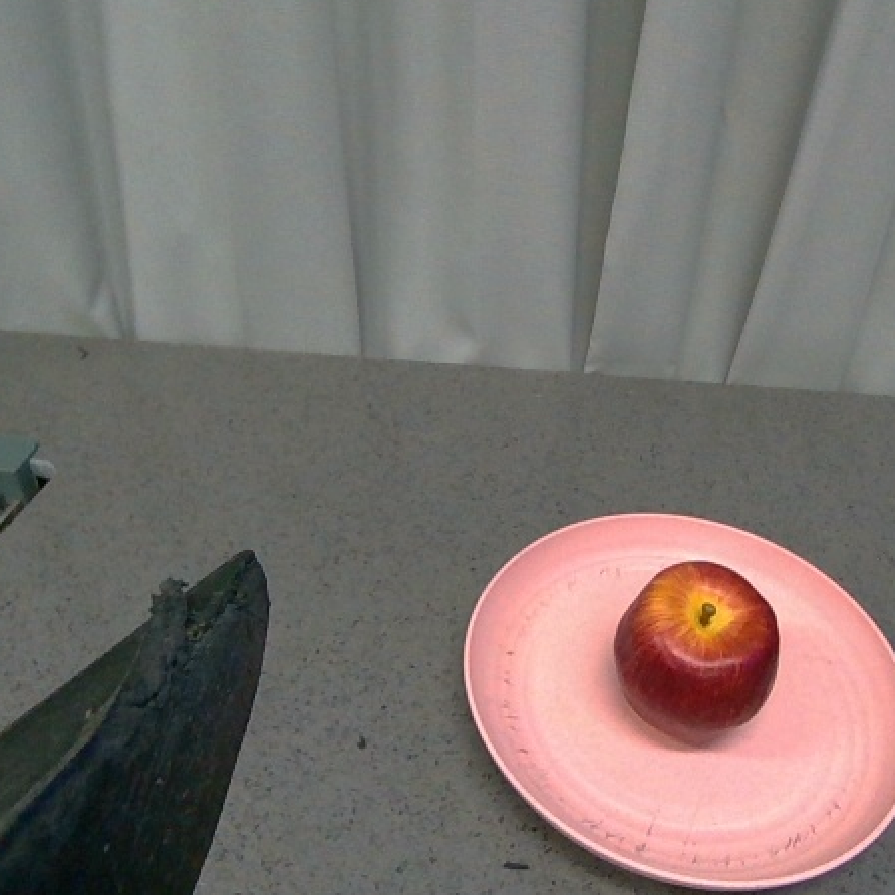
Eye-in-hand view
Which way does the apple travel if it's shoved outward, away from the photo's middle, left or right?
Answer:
right
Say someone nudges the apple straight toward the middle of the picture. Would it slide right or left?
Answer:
left
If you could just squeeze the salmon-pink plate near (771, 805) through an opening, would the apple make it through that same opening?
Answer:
yes
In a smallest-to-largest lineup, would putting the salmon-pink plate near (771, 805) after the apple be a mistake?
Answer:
no
